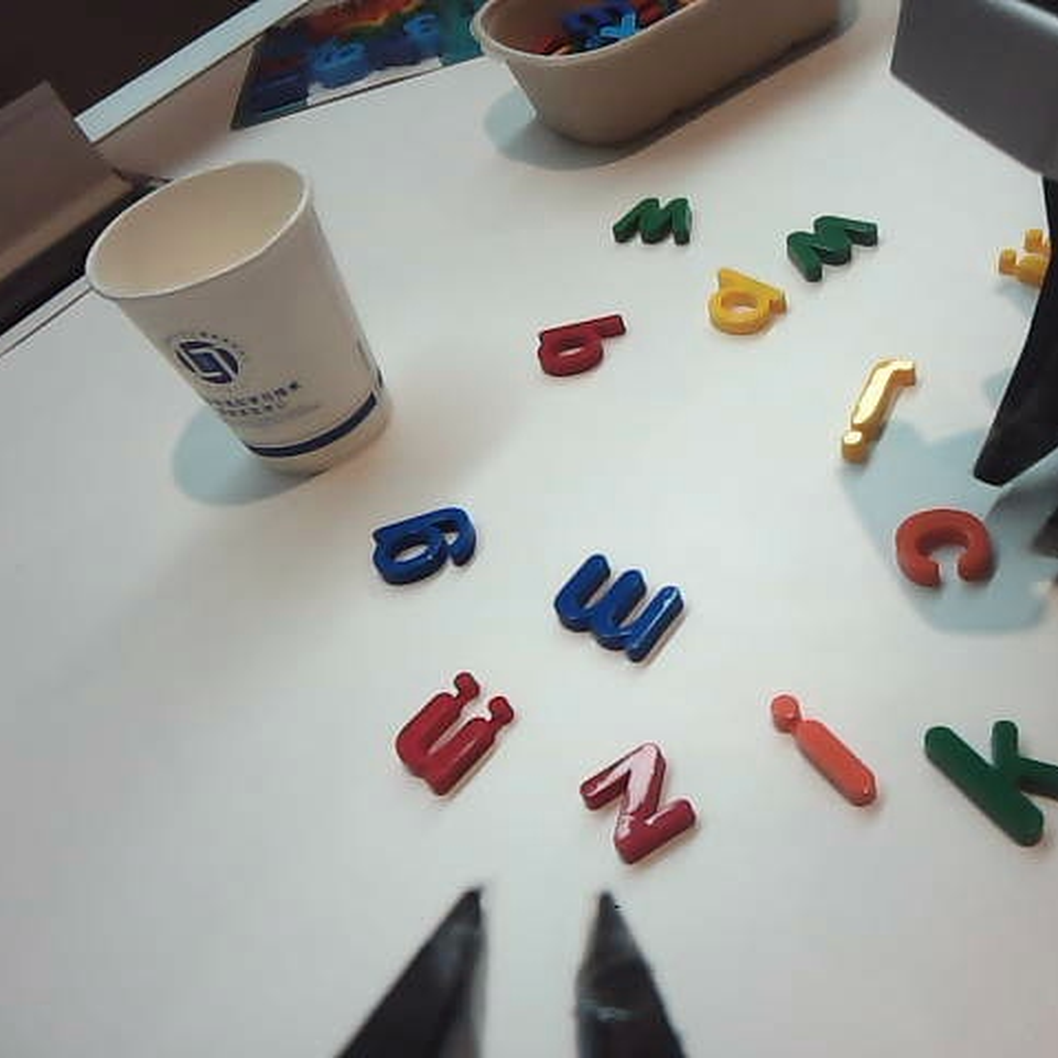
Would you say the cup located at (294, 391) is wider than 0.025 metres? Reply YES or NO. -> YES
